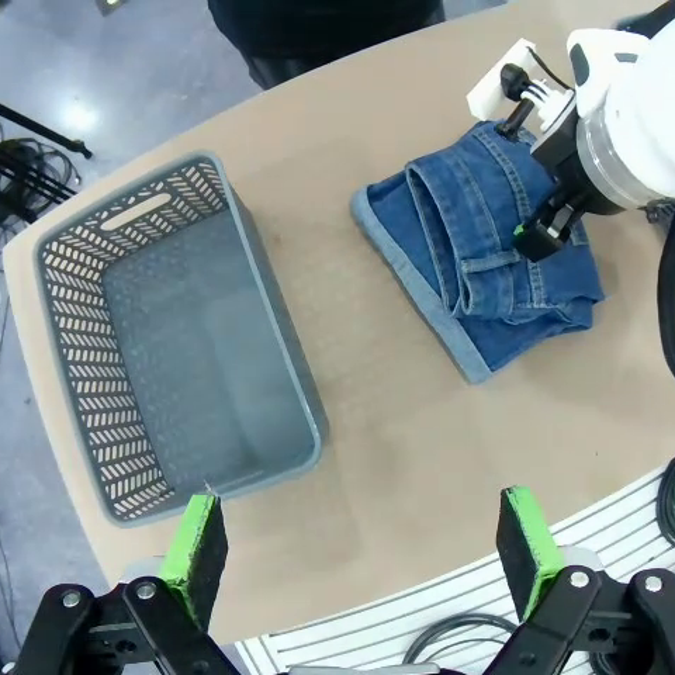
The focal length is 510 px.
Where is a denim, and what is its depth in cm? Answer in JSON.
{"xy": [442, 218], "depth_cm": 48.2}
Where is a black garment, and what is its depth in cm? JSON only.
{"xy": [286, 38], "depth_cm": 69.5}
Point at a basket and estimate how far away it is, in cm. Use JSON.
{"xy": [186, 371], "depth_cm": 54.8}
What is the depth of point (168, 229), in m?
0.548
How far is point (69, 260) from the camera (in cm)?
50.3
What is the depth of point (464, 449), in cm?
51.4
